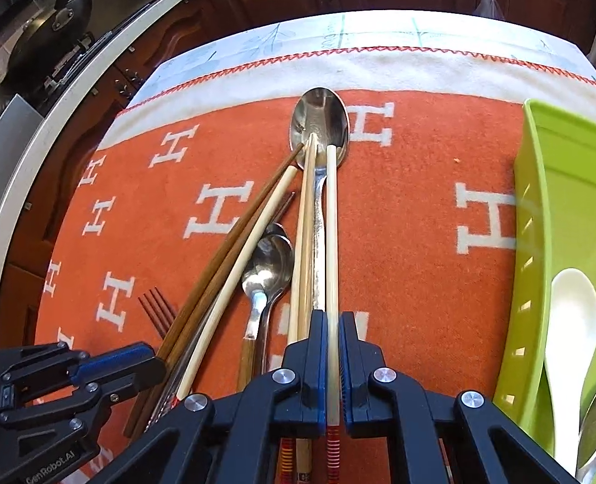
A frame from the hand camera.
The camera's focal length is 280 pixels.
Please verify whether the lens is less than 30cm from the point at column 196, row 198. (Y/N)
Y
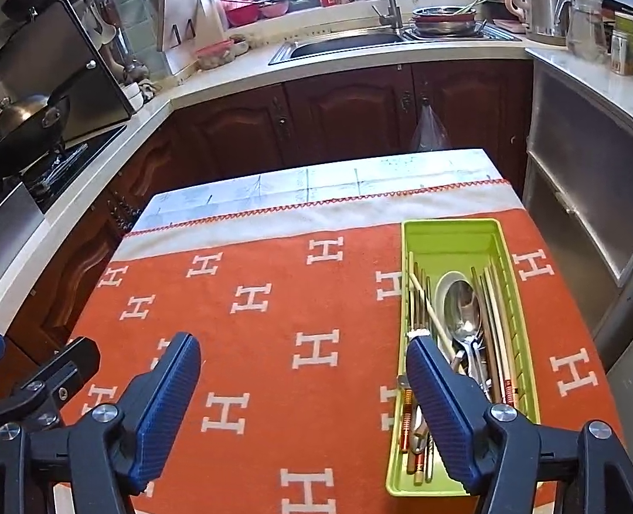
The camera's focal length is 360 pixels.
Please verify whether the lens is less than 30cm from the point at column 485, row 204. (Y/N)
N
